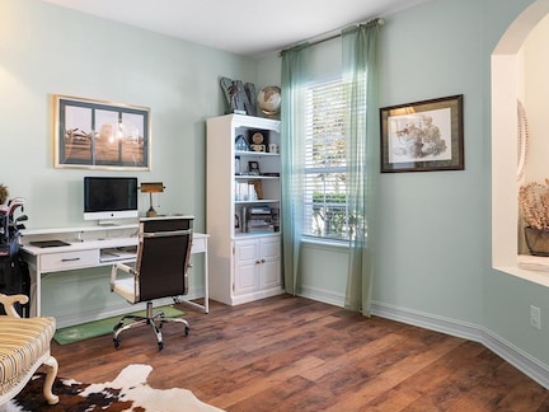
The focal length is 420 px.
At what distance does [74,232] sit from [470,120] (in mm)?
3472

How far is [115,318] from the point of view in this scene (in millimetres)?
3822

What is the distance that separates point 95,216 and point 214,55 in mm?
2341

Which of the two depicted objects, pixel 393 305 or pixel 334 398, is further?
pixel 393 305

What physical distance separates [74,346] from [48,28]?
2684 mm

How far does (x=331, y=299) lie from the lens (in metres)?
4.58

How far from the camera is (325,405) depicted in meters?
2.46

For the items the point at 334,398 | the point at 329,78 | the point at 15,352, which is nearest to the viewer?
the point at 15,352

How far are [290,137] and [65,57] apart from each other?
2.43 metres

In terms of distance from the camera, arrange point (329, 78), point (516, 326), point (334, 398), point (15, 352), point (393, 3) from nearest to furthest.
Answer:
1. point (15, 352)
2. point (334, 398)
3. point (516, 326)
4. point (393, 3)
5. point (329, 78)

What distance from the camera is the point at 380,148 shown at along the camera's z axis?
162 inches

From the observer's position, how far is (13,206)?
3013mm

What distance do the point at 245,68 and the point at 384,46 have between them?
5.75 ft

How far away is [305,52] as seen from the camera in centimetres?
467

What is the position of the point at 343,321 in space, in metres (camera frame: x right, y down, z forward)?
(0.62, 1.05, 4.00)

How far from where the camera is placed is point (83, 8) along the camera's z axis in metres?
3.53

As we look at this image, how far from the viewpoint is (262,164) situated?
5.19m

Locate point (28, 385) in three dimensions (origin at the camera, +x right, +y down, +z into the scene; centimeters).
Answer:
(-149, 109, 242)

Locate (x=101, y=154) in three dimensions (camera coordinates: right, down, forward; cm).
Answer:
(-164, -49, 377)

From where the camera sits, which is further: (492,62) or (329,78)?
(329,78)

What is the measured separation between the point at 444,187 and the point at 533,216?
76cm

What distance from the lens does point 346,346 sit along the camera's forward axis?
338 cm

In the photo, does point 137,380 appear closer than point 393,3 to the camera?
Yes
